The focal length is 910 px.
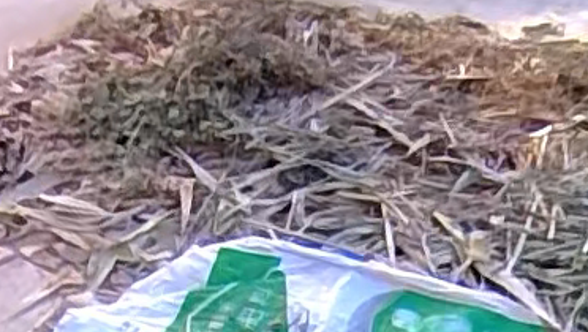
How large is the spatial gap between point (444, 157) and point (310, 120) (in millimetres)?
407

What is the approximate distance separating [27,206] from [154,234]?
368 millimetres

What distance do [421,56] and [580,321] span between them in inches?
49.38

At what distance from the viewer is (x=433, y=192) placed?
2.279 metres

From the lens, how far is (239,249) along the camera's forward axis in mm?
1920

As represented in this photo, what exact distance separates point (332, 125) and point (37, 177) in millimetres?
807

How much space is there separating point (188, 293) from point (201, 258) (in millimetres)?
120

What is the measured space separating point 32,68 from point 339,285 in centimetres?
143.2

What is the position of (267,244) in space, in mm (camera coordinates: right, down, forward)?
(-55, 165, 1921)

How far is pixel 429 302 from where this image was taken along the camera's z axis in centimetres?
179.1

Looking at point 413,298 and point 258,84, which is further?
point 258,84

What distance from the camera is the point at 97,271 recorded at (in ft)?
6.600

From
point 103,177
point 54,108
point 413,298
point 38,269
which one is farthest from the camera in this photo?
point 54,108

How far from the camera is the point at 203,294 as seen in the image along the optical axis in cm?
182.4

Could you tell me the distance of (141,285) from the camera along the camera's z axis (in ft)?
6.290

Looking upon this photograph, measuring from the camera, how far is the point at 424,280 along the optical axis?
182.8 cm

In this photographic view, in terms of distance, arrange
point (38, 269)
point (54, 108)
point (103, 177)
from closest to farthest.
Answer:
point (38, 269) < point (103, 177) < point (54, 108)

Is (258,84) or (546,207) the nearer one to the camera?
(546,207)

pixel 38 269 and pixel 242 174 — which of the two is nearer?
pixel 38 269

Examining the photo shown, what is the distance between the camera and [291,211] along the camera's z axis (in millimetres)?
2184

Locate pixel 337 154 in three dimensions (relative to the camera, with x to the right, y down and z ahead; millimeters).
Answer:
(112, -30, 2365)

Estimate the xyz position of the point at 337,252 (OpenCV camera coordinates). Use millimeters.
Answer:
(93, 185, 1953)

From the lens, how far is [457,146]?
2.447 metres
